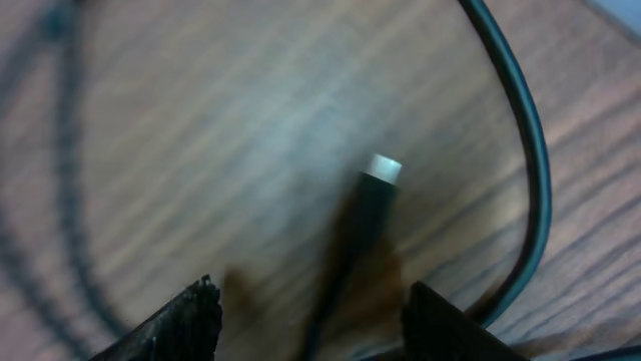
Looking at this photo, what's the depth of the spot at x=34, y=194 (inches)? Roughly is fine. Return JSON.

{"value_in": 5}

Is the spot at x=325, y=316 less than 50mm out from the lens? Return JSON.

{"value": false}

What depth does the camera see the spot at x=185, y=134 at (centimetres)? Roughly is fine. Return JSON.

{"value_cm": 12}

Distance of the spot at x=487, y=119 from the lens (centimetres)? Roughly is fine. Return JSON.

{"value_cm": 11}

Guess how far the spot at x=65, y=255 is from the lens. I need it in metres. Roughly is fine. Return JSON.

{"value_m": 0.12}

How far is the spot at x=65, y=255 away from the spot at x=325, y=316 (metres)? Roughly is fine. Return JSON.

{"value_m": 0.10}

